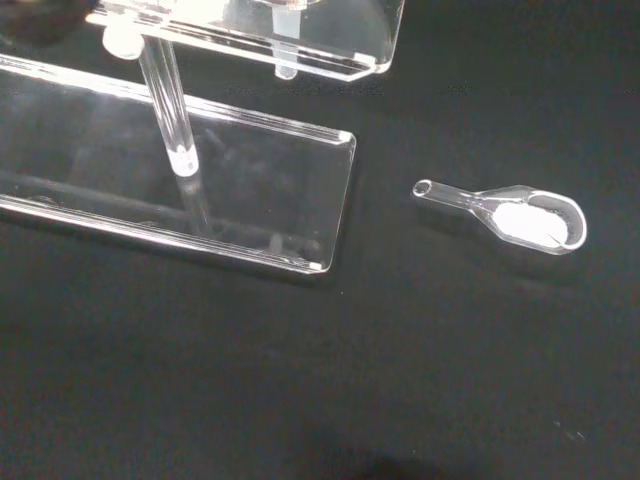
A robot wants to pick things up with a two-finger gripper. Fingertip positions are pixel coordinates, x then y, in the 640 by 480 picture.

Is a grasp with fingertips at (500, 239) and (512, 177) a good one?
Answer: Yes

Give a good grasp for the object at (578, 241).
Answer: [[528, 240], [535, 182]]

